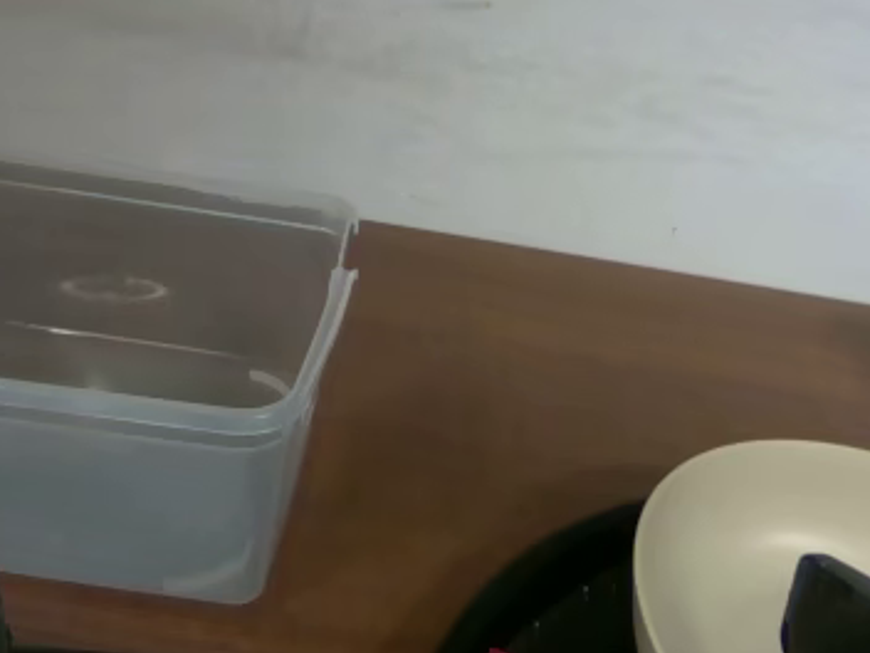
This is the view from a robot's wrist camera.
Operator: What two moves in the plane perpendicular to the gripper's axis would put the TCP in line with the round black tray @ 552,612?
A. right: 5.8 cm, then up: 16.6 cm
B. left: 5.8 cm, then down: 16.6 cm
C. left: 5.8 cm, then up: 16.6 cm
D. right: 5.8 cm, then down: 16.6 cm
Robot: D
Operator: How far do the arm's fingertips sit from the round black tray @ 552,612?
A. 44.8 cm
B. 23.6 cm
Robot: B
